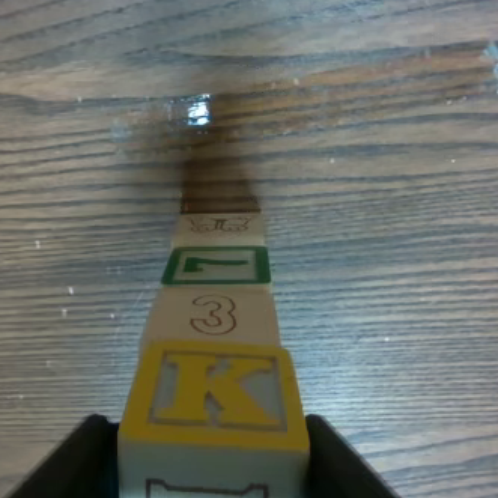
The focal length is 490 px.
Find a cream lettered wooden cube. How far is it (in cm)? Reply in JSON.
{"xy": [212, 435], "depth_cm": 7.6}
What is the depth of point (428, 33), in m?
0.154
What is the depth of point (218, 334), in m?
0.104
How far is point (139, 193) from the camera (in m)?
0.182
